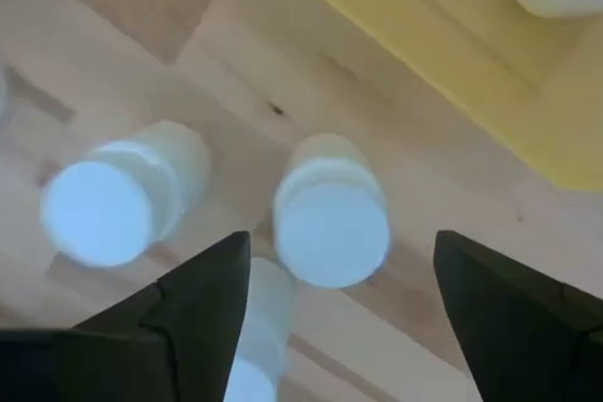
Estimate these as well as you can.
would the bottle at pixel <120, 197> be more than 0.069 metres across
No
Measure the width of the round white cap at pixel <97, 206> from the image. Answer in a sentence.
My estimate is 0.034 metres.
